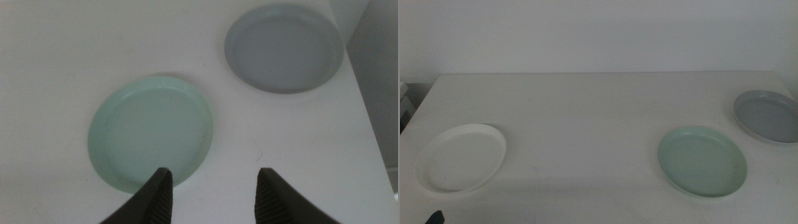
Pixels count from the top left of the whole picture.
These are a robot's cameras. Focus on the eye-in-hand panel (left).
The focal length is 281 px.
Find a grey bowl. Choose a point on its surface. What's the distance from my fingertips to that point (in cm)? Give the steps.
Where the fingertips would meet: at (214, 186), depth: about 11.9 cm
Grey bowl: at (283, 46), depth: about 46.9 cm
Ahead = object depth - fingertip depth = 46.9 - 11.9 = 35.0 cm
Right of the fingertips: about 13.3 cm
Down from the fingertips: about -14.0 cm
Distance = sqrt(ahead^2 + right^2 + down^2) = sqrt(35.0^2 + 13.3^2 + (-14.0)^2) = 40.0 cm
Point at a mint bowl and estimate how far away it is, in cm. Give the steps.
Position in the image: (151, 130)
Edges: (87, 144), (212, 122)
Span in pixels = sqrt((212 - 87)^2 + (144 - 122)^2) = 127 px
True span: about 18.6 cm
Distance = focal length * true span / span in pixels = 281 * 18.6 / 127 = 41.2 cm
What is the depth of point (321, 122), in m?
0.41
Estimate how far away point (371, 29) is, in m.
0.65
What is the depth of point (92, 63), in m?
0.49
